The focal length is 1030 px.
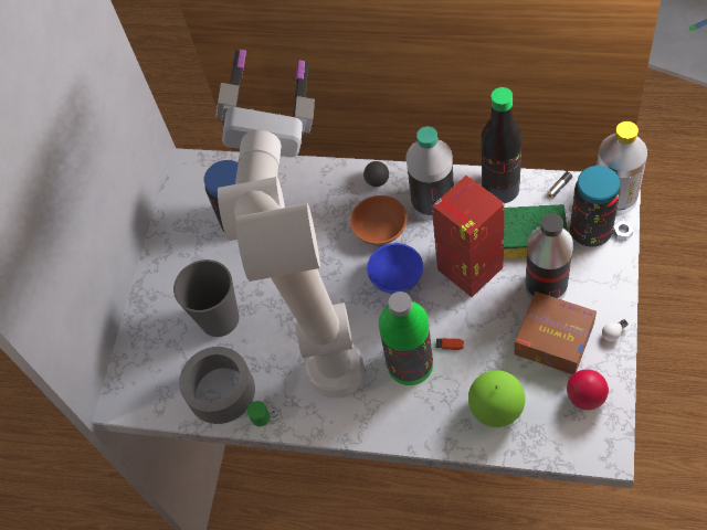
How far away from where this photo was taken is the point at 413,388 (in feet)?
4.904

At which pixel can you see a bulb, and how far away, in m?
(613, 330), 1.476 m

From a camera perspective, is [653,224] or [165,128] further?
[653,224]

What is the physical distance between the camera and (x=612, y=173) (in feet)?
4.860

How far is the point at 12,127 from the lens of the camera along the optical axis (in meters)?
1.237

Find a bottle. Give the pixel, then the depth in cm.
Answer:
[502, 149], 151.3 cm

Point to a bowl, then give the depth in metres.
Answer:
(394, 267), 1.594 metres

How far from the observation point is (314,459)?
7.146 feet

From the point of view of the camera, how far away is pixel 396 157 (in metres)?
2.107

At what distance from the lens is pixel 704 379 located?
2.167 metres

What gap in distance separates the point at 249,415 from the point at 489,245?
0.421 m

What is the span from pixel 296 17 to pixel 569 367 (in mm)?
775

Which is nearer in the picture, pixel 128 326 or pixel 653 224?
pixel 128 326

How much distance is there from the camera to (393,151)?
2092 mm

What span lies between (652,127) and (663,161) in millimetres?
103

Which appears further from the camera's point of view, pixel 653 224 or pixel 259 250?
pixel 653 224

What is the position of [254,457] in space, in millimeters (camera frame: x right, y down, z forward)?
(-210, 410, 2196)

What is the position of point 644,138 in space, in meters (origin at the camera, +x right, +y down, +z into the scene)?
(0.701, -0.305, 2.488)

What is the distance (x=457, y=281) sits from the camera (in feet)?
5.095

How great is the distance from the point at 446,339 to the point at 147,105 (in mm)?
604
